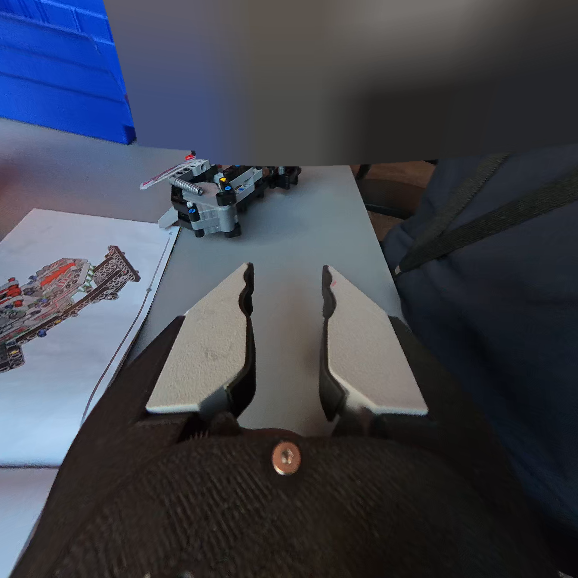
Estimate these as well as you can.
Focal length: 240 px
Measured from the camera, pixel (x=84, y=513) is 45 mm away.
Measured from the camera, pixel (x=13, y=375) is 132 mm away.
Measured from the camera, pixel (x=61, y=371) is 140 mm away.
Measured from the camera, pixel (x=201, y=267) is 218 mm away.
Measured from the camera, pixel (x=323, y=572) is 37 mm away.
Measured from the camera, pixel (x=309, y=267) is 244 mm away.
